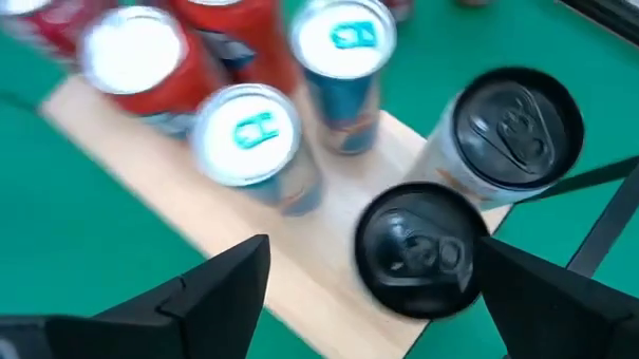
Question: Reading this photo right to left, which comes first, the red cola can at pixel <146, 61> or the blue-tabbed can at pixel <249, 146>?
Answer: The blue-tabbed can.

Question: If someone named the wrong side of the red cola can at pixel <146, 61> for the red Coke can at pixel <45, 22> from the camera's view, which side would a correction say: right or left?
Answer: Left.

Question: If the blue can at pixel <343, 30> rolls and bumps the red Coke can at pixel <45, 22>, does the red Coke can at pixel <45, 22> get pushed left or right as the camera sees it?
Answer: Left.

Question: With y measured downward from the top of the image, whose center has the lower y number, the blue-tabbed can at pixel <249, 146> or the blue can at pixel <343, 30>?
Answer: The blue can.

